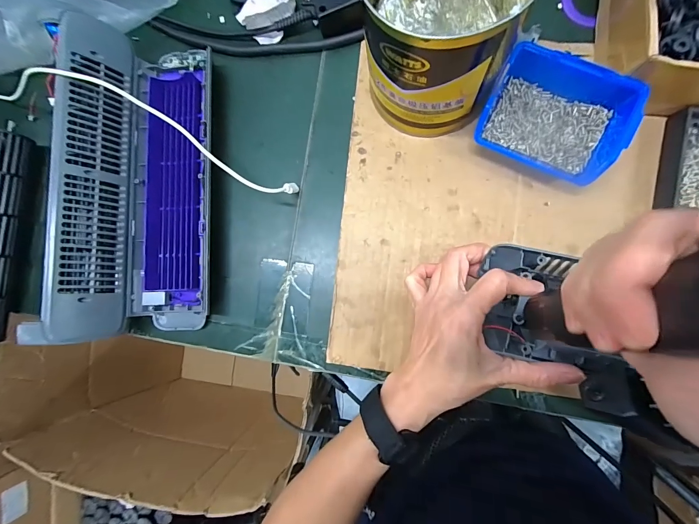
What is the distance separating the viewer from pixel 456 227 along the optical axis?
31.2 centimetres

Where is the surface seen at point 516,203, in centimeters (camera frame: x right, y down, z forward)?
(15.7, -5.5, 30.8)

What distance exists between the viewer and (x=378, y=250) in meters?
0.320

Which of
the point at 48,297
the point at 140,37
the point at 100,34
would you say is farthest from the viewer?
the point at 140,37

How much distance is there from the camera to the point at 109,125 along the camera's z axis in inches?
12.46

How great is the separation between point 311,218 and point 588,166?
0.254m

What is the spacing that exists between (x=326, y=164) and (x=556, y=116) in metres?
0.217

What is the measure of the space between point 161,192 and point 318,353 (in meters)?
0.229

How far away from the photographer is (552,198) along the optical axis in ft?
0.991

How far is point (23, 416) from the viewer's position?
59.3 centimetres

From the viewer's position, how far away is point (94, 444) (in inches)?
25.24

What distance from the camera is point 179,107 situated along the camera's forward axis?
343 mm

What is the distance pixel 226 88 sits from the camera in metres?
0.357

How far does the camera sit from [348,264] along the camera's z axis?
0.321 m

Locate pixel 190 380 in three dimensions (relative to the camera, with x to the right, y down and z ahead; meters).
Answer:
(-0.478, 0.358, 0.986)

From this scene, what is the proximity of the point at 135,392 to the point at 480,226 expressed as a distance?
3.081ft

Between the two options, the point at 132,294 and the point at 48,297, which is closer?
the point at 48,297

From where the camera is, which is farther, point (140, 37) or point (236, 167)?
point (140, 37)

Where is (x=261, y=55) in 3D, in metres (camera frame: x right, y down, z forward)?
(-0.095, -0.223, 0.355)

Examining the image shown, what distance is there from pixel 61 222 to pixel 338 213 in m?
0.242

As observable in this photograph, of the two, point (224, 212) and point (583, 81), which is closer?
point (583, 81)

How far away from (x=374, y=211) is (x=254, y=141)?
5.80 inches

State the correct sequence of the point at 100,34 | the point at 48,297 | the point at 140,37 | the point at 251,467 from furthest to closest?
1. the point at 251,467
2. the point at 140,37
3. the point at 100,34
4. the point at 48,297
